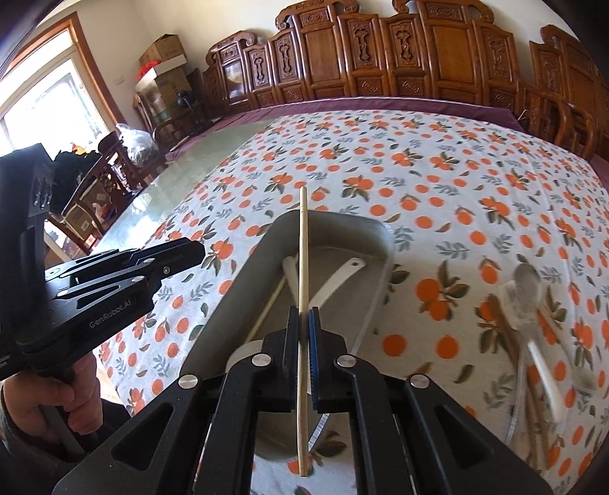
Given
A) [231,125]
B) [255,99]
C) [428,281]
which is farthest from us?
[255,99]

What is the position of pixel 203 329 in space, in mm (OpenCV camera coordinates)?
(-84, 62, 179)

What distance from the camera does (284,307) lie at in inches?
9.32

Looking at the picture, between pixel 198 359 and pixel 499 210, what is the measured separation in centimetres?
39.0

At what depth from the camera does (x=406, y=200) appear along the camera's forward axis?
0.29 m

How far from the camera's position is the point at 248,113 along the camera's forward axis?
1.36 meters

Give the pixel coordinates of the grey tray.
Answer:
[381,232]

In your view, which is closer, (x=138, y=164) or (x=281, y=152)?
(x=281, y=152)

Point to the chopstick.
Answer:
(303, 267)

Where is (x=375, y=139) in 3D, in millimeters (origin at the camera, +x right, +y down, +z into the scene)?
(146, -237, 414)

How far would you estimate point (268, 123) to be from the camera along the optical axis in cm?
67.0

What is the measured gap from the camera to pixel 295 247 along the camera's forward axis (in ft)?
0.88

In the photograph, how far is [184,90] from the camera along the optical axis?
129.1 centimetres

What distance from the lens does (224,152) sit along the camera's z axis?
0.60 m

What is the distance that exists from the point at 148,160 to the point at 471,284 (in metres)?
1.97

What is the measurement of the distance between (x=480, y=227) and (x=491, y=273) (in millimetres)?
67

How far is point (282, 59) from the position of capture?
3.493 ft

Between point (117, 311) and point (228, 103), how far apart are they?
192.9 cm

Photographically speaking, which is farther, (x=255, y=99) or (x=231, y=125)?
(x=255, y=99)
